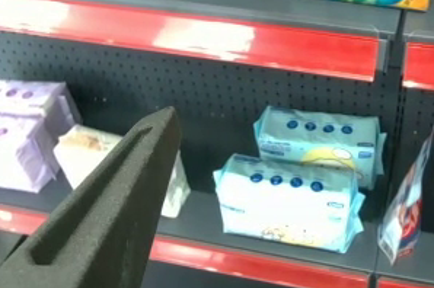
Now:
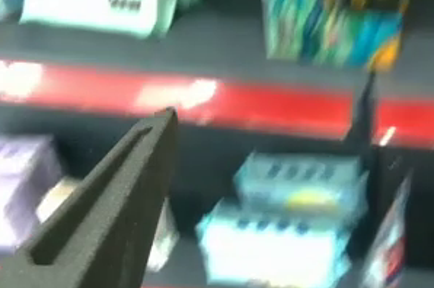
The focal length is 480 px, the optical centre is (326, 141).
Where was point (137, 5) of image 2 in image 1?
out of view
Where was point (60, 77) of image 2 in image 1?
[73, 12]
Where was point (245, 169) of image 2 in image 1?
[262, 122]
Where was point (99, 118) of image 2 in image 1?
[115, 64]
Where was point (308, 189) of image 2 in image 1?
[325, 147]
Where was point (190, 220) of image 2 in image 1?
[202, 172]
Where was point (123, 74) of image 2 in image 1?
[136, 9]
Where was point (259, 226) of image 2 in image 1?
[273, 182]
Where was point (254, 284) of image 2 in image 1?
[269, 235]
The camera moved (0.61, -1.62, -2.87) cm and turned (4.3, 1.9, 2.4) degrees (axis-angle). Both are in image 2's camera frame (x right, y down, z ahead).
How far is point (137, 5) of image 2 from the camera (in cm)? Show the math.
Same point in image 1: out of view, so can't triangulate
Depth by eye ≈ 54.4 cm
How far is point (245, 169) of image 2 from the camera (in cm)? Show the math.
Same point in image 1: (262, 122)
Lens distortion: small
Corrected for the turn = (262, 122) rotated by (-4.3, -1.9, -2.4) degrees = (246, 161)
Shift in y = 161 - 169 = -8 px, too small to triangulate
Depth by eye ≈ 81.7 cm
